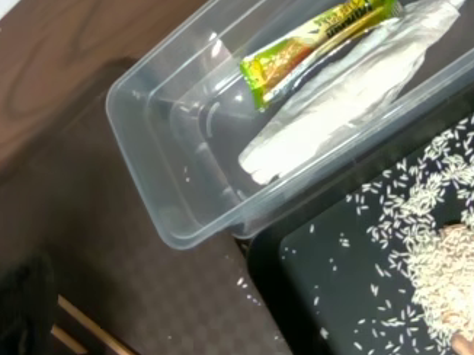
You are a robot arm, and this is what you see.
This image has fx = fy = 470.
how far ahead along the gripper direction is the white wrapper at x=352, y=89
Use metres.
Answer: Approx. 0.256 m
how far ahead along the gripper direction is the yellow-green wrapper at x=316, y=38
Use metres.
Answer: Approx. 0.287 m
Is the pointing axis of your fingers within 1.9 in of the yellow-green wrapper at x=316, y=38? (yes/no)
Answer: Yes
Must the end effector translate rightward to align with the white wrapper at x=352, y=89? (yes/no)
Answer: Yes
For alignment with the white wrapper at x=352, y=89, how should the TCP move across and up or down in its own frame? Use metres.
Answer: Right by 0.050 m; down by 0.051 m
